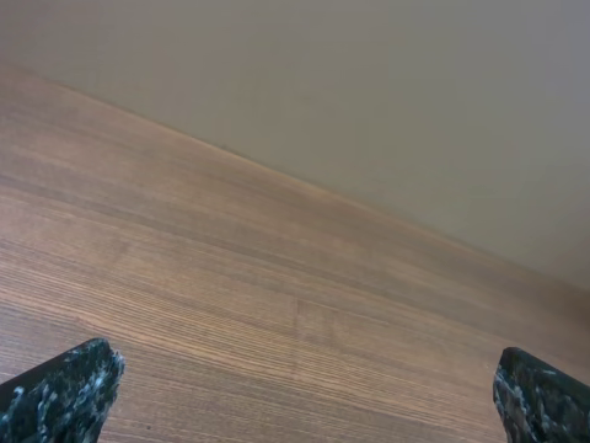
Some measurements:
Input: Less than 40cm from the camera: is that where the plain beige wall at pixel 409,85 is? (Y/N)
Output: N
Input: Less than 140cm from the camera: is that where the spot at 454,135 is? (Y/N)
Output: Y
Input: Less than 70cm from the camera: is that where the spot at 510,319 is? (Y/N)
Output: Y
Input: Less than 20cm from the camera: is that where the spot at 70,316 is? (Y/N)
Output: N
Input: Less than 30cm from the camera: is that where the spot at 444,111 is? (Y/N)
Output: N
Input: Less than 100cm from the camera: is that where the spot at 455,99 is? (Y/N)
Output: Y
